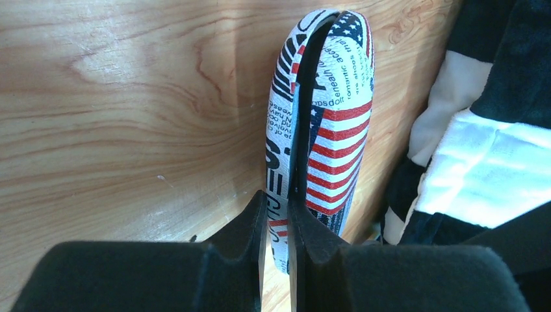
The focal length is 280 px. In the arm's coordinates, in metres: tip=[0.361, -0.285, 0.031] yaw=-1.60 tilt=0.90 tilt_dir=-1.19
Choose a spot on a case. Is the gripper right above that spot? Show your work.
Case: pixel (339, 143)
Where the gripper would land: (254, 179)
Offset right in the image: about -0.003 m
Offset up in the image: about 0.044 m
Image right, in the arm's axes = (cos(yaw), sin(yaw)) = (cos(-1.60), sin(-1.60)) = (-0.029, -1.000)
Image up, in the arm's axes = (-sin(yaw), cos(yaw)) = (1.000, -0.029)
Move = offset right * image right + offset up * image up = -0.003 * (-0.029, -1.000) + 0.044 * (1.000, -0.029) = (0.044, 0.002) m
Target = tip + move = (0.361, -0.285) + (0.044, 0.002) = (0.405, -0.283) m
Length of the move = sqrt(0.044^2 + 0.002^2) = 0.044 m
Lined up (within 0.02 m)? 0.044 >= 0.02, so no
